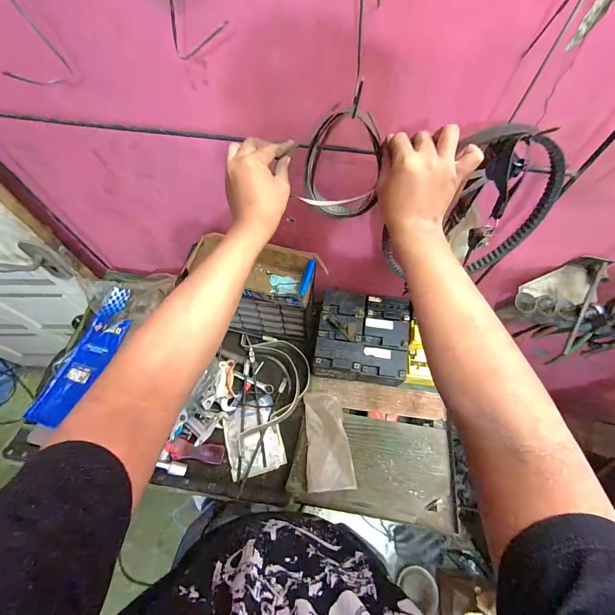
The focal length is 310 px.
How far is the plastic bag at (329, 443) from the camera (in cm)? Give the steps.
Opposite edges: (325, 393), (330, 491)
Physical span ≈ 22.7 cm
Span in the image = √((330 - 325)² + (491 - 393)²) = 98 px
Depth = focal length · physical span / span in the image = 310 · 22.7 / 98 = 71.8 cm
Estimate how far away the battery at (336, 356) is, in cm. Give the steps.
Opposite edges: (312, 358), (359, 365)
Physical span ≈ 11.8 cm
Span in the image = √((359 - 312)² + (365 - 358)²) = 48 px
Depth = focal length · physical span / span in the image = 310 · 11.8 / 48 = 76.2 cm
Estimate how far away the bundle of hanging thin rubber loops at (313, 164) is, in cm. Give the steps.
Opposite edges: (342, 109), (342, 218)
Physical span ≈ 16.6 cm
Span in the image = 218 - 109 = 109 px
Depth = focal length · physical span / span in the image = 310 · 16.6 / 109 = 47.2 cm
